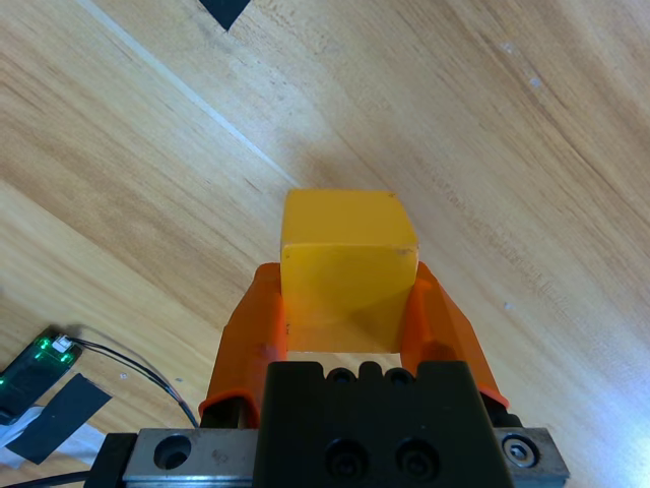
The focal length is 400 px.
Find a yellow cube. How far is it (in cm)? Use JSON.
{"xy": [348, 261], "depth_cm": 11.7}
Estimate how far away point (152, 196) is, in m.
0.186
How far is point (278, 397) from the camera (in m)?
0.074
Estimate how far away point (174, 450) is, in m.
0.079
